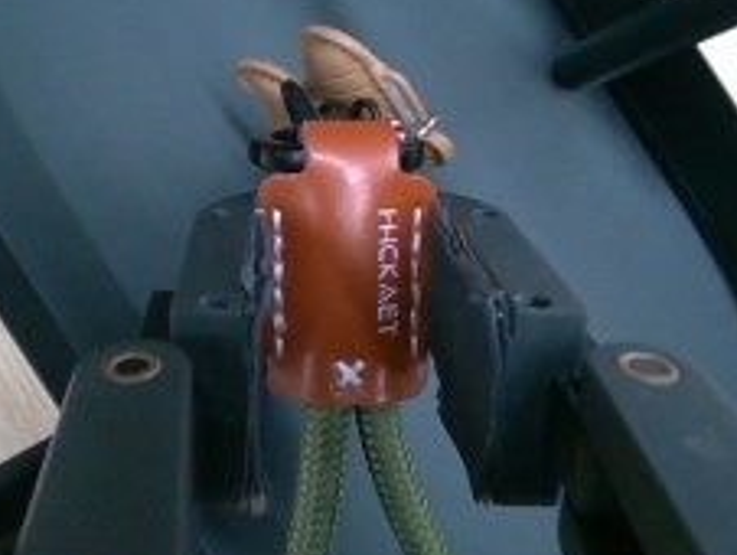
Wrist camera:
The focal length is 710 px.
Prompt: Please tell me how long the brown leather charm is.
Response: 1.3 inches

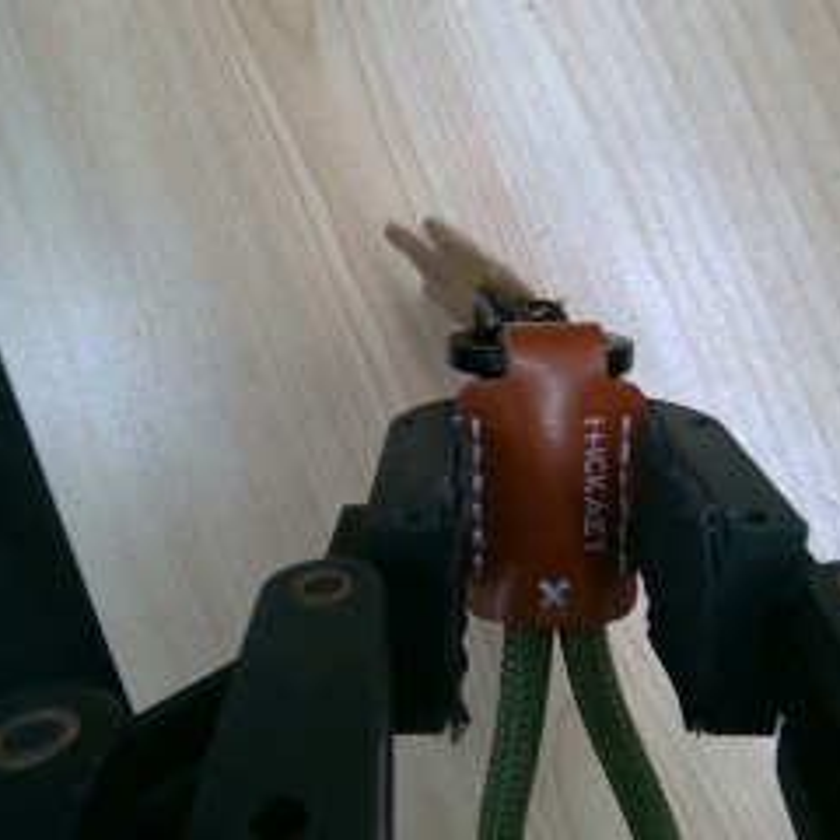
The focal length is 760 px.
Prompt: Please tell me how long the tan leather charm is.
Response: 1.3 inches

